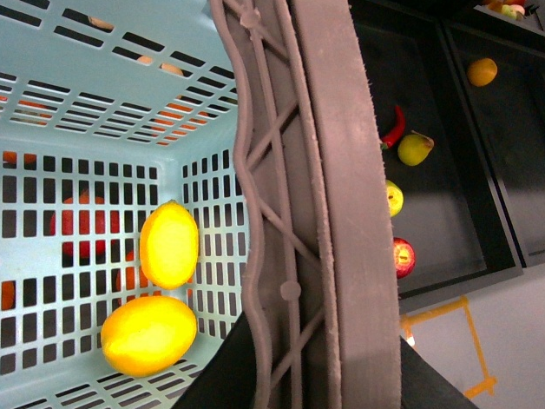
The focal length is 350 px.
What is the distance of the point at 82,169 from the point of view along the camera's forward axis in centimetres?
31.5

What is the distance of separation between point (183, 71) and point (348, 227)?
19.4 centimetres

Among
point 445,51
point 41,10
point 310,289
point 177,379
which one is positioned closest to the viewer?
point 310,289

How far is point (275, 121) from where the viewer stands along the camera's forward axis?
74mm

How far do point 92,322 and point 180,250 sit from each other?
9.6cm

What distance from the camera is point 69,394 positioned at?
0.848 ft

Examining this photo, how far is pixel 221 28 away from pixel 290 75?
0.068 feet

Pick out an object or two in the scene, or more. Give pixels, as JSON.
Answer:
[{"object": "slotted plastic basket", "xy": [100, 99]}]

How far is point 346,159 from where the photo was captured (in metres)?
0.066

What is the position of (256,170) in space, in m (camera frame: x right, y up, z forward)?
(-0.004, 0.007, 0.076)

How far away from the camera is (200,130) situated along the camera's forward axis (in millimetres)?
306

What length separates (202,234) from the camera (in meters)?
0.334

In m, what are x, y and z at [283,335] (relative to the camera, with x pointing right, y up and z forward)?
(0.002, -0.027, 0.071)

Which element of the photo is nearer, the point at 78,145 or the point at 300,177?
the point at 300,177

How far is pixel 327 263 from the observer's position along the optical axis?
0.064 meters

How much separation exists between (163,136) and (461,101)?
89.7 centimetres

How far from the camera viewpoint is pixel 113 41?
0.181m

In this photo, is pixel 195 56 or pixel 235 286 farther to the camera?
pixel 235 286
